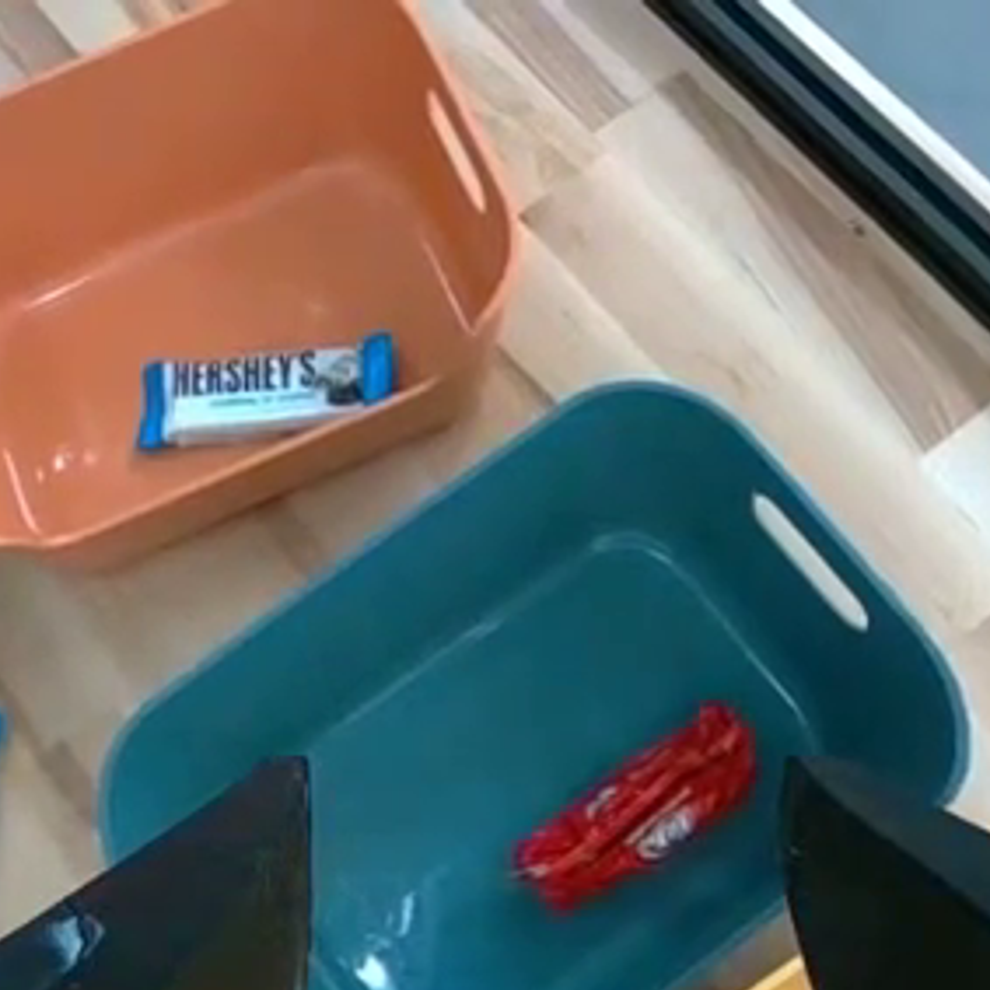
Tip to tip, the red candy seen at [673, 788] measures about 8 centimetres.
The red candy seen at [673, 788] is roughly 3 centimetres across.
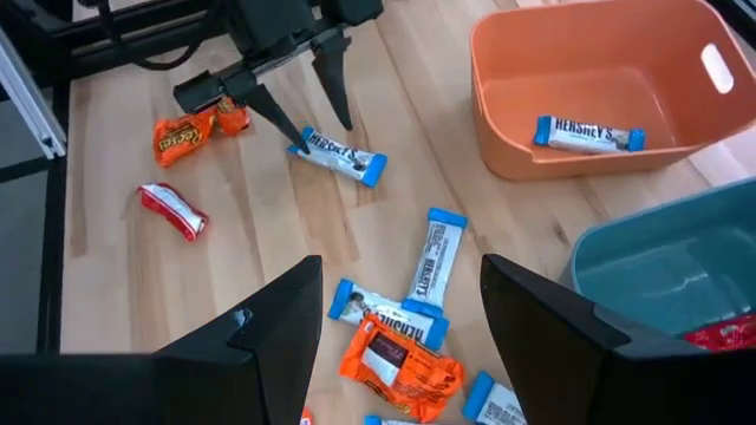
Tip to tip, the orange candy seen at [416, 377] measures about 8 centimetres.
The orange candy seen at [416, 377] is roughly 5 centimetres across.
